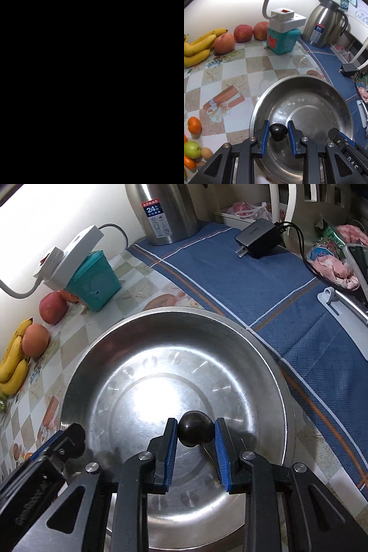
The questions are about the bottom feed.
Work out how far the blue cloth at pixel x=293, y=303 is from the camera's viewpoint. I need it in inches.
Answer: ~7 in.
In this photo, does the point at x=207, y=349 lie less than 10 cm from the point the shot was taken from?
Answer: No.
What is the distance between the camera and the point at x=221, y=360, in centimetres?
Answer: ~16 cm.
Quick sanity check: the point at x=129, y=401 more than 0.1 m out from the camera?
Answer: Yes.
